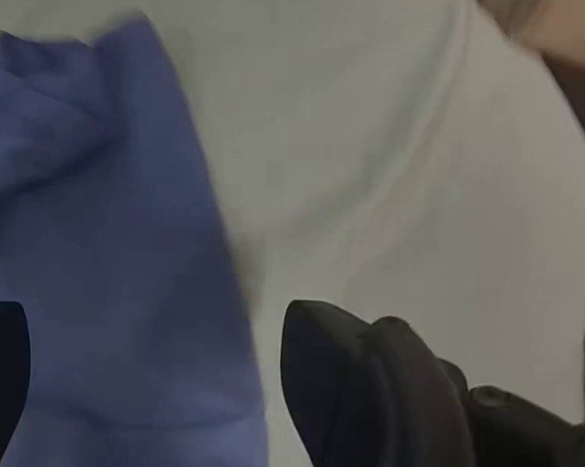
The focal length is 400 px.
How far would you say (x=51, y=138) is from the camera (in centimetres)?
15.5

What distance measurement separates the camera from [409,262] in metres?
0.195

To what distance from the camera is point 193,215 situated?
0.172m

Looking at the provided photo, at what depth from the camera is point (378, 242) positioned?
195 mm

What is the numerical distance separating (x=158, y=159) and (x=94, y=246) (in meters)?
0.051

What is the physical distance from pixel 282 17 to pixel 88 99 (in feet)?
0.470

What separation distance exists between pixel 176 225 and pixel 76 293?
5.1 centimetres

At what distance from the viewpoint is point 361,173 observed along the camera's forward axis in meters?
0.206

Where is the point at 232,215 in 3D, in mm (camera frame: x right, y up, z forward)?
(-26, 8, 178)

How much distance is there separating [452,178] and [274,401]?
0.150 meters

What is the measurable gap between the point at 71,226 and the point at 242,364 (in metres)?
0.092

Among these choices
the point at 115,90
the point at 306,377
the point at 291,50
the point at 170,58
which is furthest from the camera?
the point at 291,50

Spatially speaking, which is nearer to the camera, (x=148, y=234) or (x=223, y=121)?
(x=148, y=234)

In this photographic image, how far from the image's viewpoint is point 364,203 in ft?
0.658

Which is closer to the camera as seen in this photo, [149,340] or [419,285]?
[149,340]

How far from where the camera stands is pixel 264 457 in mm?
146

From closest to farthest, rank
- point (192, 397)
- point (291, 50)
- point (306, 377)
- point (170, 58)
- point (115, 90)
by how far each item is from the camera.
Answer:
point (306, 377) < point (192, 397) < point (115, 90) < point (170, 58) < point (291, 50)

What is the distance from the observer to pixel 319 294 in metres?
0.176

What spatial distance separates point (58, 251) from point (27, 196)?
31 millimetres

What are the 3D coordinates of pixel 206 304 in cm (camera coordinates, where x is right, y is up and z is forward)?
(-3.3, -2.9, 16.0)

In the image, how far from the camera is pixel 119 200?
164mm

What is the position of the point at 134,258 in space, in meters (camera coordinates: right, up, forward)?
(-0.064, -0.012, 0.157)

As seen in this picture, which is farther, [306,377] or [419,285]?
[419,285]
